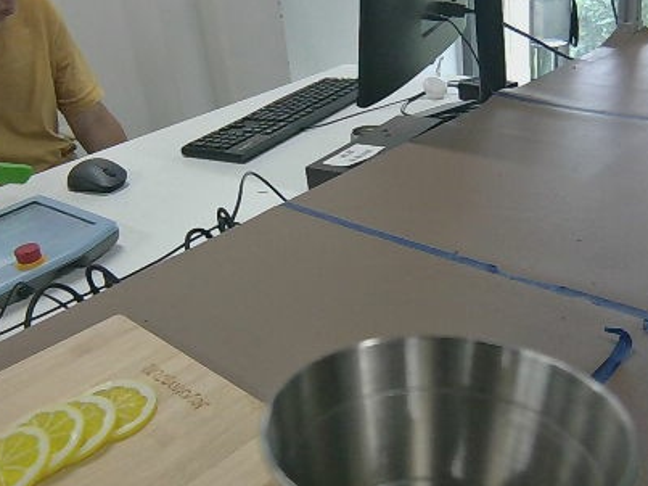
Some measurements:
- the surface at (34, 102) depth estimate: 1672 mm.
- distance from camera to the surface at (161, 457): 430 mm.
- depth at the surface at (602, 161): 779 mm.
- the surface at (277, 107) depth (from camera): 1440 mm.
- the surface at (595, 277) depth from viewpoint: 574 mm.
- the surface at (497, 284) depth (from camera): 586 mm.
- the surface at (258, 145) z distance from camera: 1257 mm.
